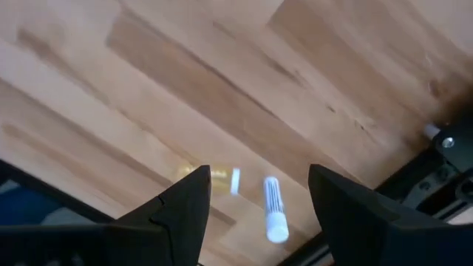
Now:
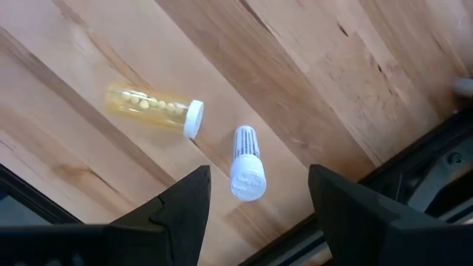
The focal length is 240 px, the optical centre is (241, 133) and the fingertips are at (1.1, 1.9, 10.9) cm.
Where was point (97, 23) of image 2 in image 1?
[161, 129]
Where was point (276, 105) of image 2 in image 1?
[289, 160]
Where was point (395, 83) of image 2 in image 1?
[376, 135]
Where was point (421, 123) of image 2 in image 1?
[401, 158]
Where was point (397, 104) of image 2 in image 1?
[379, 148]
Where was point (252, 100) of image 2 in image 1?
[271, 160]
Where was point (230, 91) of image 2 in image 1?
[256, 156]
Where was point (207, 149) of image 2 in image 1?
[246, 194]
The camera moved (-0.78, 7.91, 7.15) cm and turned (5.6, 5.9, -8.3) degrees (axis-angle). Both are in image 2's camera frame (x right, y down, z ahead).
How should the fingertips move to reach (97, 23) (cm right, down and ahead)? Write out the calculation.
Match in image 1: (161, 129)
Lens distortion: small
With the camera's turn undone = (161, 129) rotated by (-5.6, -5.9, 8.3) degrees = (132, 139)
Shift in y = 139 − 23 = 116 px
Pixels from centre = 139 − 133 = 6 px
Depth = (focal length × move down − pixels from centre × move ahead) ÷ shift = (240 × 7.91 − 6 × 7.15) ÷ 116 = (1898.4 − 42.9) ÷ 116 = 1855.5 ÷ 116 = 16.0 cm
Right of the camera ≈ -9.7 cm
Down from the camera ≈ -7.5 cm
Offset = (right, down, depth) − fingertips = (-9.7, -7.5, 16.0) − (1.1, 1.9, 10.9) = (-10.8, -9.4, 5.1) cm
Would the fingertips close on that exact spot? no
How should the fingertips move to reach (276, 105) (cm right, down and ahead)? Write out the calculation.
Match in image 1: (289, 160)
Lens distortion: small
With the camera's turn undone = (289, 160) rotated by (-5.6, -5.9, 8.3) degrees = (258, 188)
Shift in y = 188 − 105 = 83 px
Pixels from centre = 188 − 133 = 55 px
Depth = (focal length × move down − pixels from centre × move ahead) ÷ shift = (240 × 7.91 − 55 × 7.15) ÷ 83 = (1898.4 − 393.25) ÷ 83 = 1505.15 ÷ 83 = 18.1 cm
Right of the camera = (x − centre x) × depth ÷ focal length = (276 − 241) × 18.1 ÷ 240 = 2.6 cm
Down from the camera = (y − centre y) × depth ÷ focal length = (105 − 133) × 18.1 ÷ 240 = -2.1 cm
Offset = (right, down, depth) − fingertips = (2.6, -2.1, 18.1) − (1.1, 1.9, 10.9) = (1.5, -4.0, 7.2) cm
Would the fingertips close on that exact spot? no
